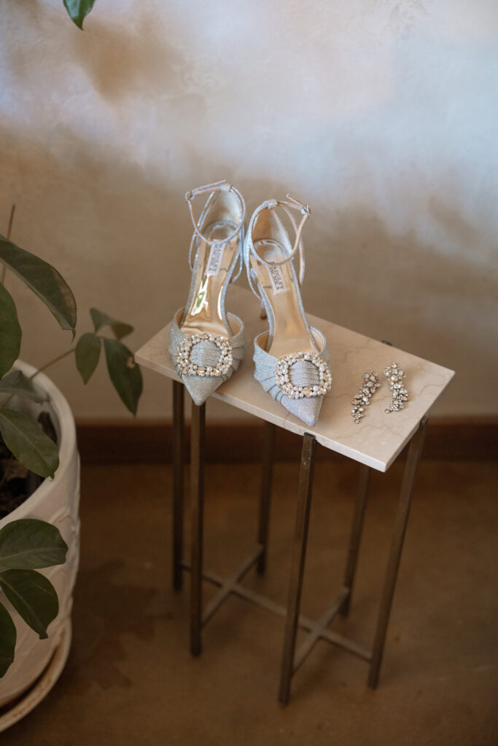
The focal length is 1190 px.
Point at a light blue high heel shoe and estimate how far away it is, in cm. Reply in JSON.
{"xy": [284, 311], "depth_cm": 115.9}
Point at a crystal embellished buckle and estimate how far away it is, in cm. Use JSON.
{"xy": [302, 390], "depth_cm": 107.2}
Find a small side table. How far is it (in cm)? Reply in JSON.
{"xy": [326, 432], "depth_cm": 107.4}
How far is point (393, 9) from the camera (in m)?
1.221
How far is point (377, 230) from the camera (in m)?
1.376
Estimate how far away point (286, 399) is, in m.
1.079
